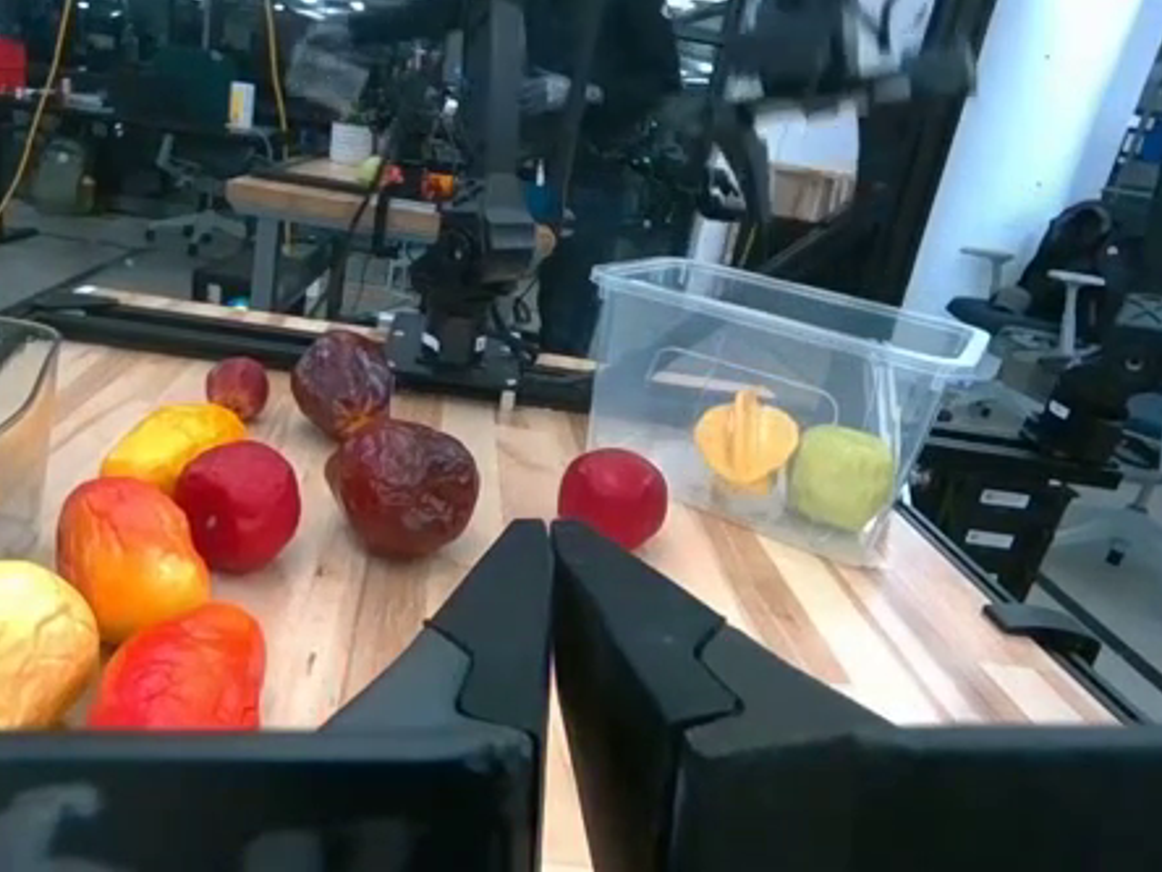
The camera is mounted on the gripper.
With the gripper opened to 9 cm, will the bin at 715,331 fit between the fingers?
no
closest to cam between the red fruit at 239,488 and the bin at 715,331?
the red fruit
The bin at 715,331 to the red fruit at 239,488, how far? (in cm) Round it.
roughly 32 cm
